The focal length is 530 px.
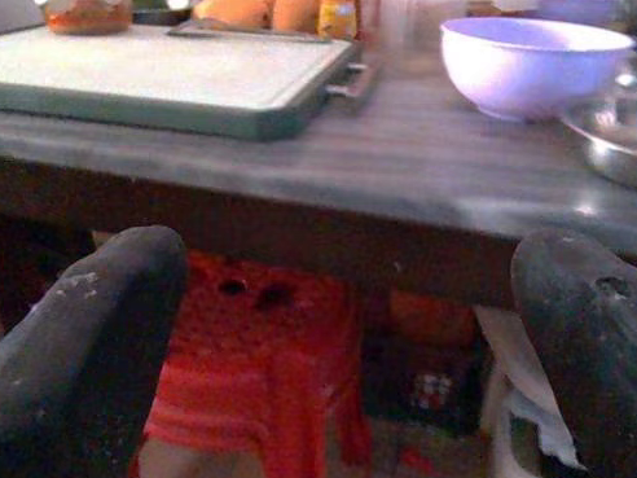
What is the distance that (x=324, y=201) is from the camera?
324 mm

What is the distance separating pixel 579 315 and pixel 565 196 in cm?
26.3

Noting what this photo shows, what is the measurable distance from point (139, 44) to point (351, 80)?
227 millimetres

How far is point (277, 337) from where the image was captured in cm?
60.0

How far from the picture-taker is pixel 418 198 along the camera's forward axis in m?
0.313

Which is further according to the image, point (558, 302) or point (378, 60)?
point (378, 60)

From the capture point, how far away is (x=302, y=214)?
332 mm

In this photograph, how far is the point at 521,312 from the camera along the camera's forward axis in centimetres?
9.9

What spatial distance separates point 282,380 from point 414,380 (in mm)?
471

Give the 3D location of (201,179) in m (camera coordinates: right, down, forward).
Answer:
(-0.075, -0.038, 0.337)

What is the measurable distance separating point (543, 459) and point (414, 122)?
552mm

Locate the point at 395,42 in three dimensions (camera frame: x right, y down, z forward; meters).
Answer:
(0.087, -0.224, 0.593)

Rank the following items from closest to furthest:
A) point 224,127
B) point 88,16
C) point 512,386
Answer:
point 224,127
point 88,16
point 512,386

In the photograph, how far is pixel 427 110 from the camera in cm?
44.8

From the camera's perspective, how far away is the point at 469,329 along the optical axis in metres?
0.920

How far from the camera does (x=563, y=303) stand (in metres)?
0.082

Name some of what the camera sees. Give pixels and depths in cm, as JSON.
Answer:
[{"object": "red stool", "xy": [264, 358], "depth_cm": 57.9}]

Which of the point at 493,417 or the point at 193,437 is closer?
the point at 193,437
